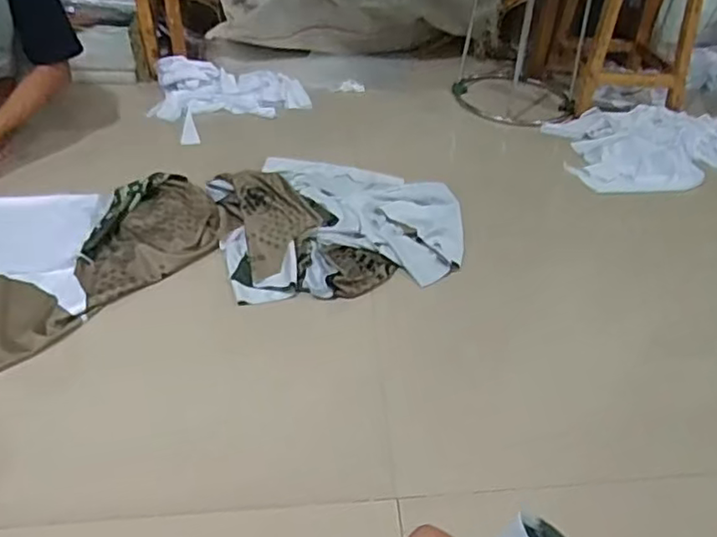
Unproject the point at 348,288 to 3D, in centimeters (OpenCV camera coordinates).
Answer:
(-1.4, 3.5, 106.9)

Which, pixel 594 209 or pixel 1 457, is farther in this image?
pixel 594 209

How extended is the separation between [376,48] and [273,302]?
1046mm

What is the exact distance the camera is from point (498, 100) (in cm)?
166.9

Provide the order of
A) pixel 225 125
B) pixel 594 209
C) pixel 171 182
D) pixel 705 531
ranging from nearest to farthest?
pixel 705 531
pixel 171 182
pixel 594 209
pixel 225 125

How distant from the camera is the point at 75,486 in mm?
857

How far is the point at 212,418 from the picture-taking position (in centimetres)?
93.4

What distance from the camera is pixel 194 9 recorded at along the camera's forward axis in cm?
178.2

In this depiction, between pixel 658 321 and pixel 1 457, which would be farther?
pixel 658 321

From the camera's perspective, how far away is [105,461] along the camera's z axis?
0.884m

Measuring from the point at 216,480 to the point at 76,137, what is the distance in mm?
936

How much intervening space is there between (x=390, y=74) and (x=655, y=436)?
1.197 m

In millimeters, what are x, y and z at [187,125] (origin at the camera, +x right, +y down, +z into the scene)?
(-403, -341, 1548)

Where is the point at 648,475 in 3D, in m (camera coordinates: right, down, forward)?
(0.553, 0.393, 1.099)

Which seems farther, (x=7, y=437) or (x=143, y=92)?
(x=143, y=92)

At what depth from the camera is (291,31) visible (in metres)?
1.734

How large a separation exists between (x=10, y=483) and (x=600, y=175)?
4.156 ft

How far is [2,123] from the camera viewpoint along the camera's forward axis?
52.36 inches

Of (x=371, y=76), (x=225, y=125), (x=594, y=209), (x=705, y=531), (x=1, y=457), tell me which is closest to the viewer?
(x=1, y=457)

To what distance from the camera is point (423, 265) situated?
3.752ft

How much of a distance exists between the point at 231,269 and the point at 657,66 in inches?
50.93

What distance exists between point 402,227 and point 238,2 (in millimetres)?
883

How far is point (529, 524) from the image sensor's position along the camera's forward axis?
320 millimetres
